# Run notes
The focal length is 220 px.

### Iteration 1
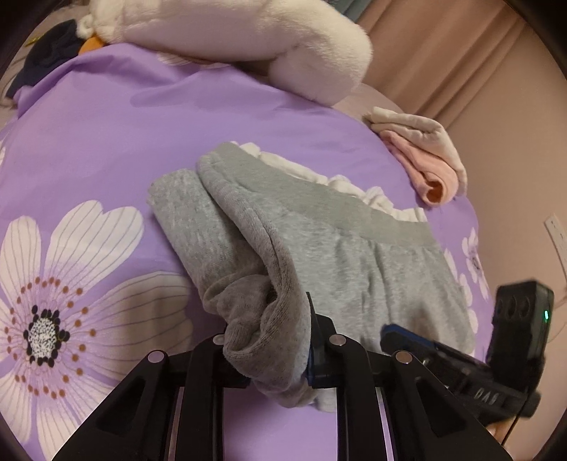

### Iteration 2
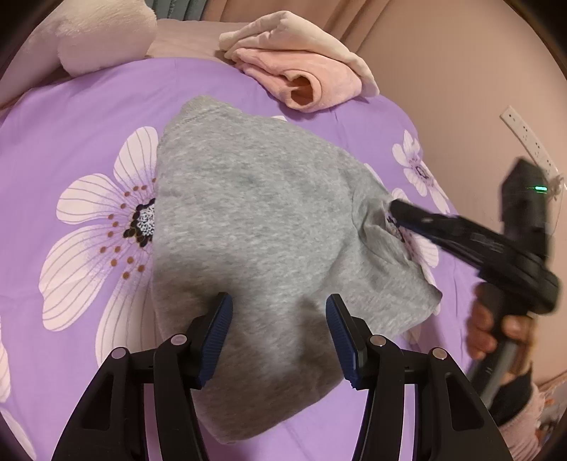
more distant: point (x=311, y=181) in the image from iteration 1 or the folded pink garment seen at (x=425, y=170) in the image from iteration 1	the folded pink garment seen at (x=425, y=170) in the image from iteration 1
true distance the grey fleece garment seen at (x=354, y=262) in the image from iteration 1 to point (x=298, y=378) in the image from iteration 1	15.3 cm
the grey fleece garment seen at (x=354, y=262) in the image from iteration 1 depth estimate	20.9 cm
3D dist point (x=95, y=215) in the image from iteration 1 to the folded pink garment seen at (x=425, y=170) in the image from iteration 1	50.9 cm
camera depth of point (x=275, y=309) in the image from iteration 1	7.9 cm
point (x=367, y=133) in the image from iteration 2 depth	36.6 cm
